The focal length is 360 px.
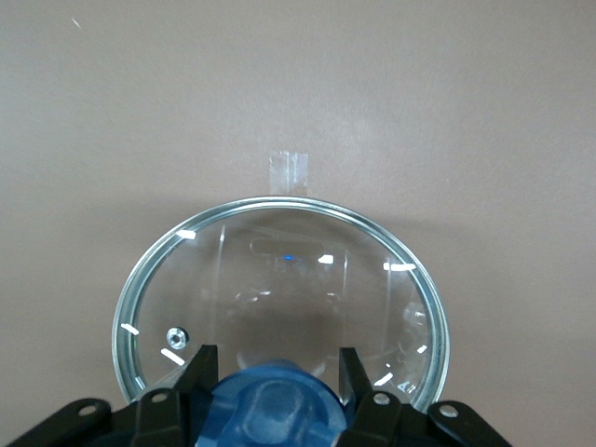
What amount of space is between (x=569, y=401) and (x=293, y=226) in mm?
228

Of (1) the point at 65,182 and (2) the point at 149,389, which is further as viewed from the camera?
(1) the point at 65,182

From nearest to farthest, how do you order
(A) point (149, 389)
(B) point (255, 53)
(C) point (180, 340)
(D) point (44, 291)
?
(A) point (149, 389), (C) point (180, 340), (B) point (255, 53), (D) point (44, 291)

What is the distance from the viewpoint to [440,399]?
0.249 m

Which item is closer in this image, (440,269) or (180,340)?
(180,340)

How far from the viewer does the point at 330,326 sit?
0.221m

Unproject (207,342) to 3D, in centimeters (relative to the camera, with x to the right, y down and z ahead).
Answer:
(-5.7, 6.9, 21.8)

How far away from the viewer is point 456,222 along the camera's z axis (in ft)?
0.766

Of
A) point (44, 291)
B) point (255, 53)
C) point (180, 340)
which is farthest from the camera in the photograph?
point (44, 291)

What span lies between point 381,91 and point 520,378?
0.215 metres

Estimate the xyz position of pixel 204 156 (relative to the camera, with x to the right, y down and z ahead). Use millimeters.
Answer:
(-61, -45, 229)

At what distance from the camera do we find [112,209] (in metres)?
0.234

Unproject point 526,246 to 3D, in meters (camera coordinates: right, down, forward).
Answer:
(0.148, 0.012, 0.235)

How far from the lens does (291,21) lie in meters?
0.219

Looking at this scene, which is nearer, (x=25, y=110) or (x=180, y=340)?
(x=180, y=340)

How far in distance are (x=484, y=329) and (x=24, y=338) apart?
0.314 m

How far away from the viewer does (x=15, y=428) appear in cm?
25.4

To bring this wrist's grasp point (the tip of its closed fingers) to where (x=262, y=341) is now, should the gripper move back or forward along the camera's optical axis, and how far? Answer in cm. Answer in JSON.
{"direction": "forward", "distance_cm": 6.0}

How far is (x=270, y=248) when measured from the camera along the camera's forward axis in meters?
0.217

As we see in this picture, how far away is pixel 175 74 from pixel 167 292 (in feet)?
0.441

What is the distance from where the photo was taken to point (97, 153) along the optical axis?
0.229 meters

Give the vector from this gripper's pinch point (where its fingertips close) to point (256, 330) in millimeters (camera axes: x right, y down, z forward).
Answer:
(-17, 1, 59)

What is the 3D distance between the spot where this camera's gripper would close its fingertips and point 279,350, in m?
0.064

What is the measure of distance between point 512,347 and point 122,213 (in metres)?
0.276

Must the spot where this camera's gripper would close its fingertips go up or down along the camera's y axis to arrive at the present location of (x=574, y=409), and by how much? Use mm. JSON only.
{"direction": "down", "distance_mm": 64}

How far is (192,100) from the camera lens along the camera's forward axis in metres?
0.225

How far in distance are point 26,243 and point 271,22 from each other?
0.214 m
